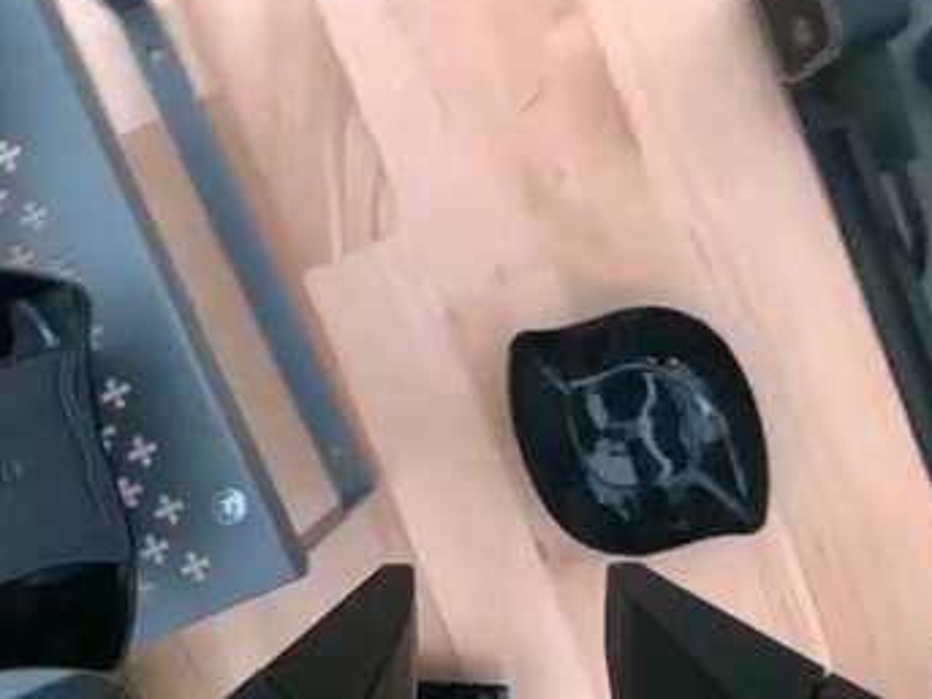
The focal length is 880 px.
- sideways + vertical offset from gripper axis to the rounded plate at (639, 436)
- 2.5 inches to the right and 1.9 inches down
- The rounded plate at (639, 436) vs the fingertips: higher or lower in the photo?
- higher
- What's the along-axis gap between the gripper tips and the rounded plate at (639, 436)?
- 8.4 inches
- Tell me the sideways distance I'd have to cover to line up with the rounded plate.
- 2.5 inches to the right
